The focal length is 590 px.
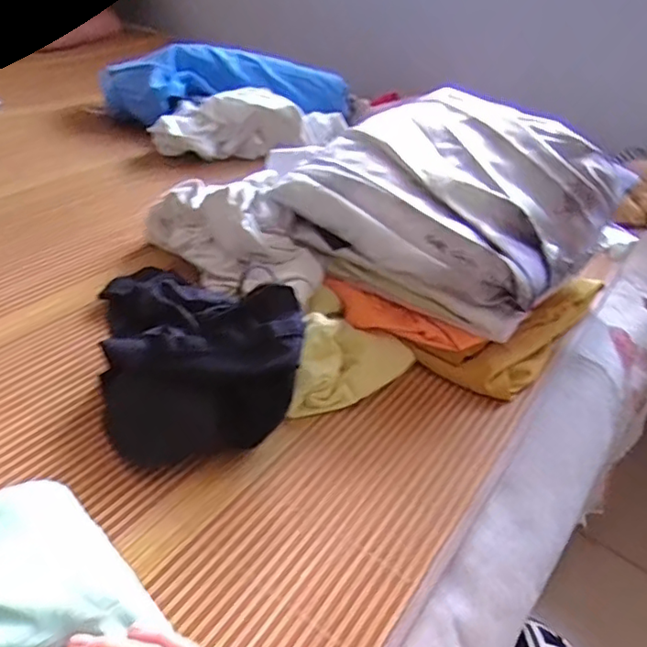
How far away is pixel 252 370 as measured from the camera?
19.34 inches

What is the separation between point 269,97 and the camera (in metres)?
1.057

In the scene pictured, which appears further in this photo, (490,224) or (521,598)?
(490,224)

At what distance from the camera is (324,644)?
15.14 inches

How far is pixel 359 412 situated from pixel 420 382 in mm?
80

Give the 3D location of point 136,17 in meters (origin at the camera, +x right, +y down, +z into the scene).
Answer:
(-0.599, -0.977, 1.871)

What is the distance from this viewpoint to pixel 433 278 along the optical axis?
0.569 metres

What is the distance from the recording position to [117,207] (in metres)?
0.838

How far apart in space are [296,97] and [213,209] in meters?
0.522

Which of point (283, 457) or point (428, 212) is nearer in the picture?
point (283, 457)

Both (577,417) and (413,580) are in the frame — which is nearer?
(413,580)

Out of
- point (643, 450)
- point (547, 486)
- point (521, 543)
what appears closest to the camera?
point (521, 543)

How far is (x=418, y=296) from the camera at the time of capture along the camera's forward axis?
59.4cm

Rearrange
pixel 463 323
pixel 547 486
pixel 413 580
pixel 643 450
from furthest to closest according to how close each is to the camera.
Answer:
pixel 643 450
pixel 463 323
pixel 547 486
pixel 413 580

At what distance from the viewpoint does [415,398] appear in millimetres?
562

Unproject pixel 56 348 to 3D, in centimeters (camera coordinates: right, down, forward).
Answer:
(-26.3, 2.5, 57.7)

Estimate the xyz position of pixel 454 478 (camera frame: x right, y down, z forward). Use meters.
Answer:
(0.110, 0.130, 0.492)

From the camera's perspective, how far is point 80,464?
47.9 centimetres

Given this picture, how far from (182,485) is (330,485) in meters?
0.119

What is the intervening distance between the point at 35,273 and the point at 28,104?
69.0 cm

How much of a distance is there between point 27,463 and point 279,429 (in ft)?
0.687

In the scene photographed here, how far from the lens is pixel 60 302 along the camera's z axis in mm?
637

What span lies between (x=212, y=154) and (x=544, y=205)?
1.972 feet
